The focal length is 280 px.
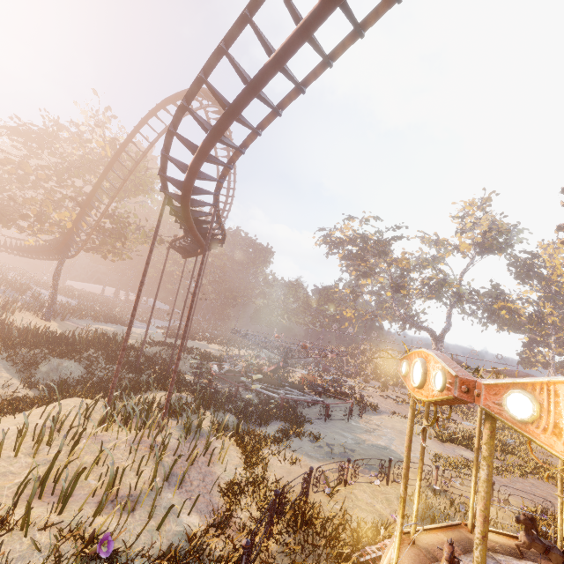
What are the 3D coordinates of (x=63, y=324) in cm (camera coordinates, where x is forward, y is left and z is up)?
(2764, 2146, -419)

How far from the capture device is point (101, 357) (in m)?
18.5

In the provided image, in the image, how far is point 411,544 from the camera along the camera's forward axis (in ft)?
17.4

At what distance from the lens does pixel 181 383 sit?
1938cm

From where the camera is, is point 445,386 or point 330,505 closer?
point 445,386

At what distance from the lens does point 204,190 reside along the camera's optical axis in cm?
1081

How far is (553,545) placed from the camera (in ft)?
18.6

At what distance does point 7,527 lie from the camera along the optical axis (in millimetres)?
4938

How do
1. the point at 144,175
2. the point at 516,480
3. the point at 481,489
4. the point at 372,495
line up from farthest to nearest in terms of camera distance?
the point at 144,175
the point at 516,480
the point at 372,495
the point at 481,489

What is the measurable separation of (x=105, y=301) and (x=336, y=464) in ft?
198

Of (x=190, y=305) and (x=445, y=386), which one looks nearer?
(x=445, y=386)

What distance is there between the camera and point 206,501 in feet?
25.9

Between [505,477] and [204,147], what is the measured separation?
19532 millimetres

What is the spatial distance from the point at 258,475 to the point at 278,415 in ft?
24.9

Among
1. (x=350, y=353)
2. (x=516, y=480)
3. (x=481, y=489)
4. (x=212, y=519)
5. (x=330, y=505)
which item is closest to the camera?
(x=481, y=489)

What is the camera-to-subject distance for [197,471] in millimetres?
9203

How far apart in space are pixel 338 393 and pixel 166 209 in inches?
2760

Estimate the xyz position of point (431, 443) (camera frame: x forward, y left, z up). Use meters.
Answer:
(16.92, -8.96, -9.70)

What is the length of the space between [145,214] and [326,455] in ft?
240

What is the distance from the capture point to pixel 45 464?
23.7ft

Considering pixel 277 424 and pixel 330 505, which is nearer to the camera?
pixel 330 505

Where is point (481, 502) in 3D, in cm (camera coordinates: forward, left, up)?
(268, -190, -210)

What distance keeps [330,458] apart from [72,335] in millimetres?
19540
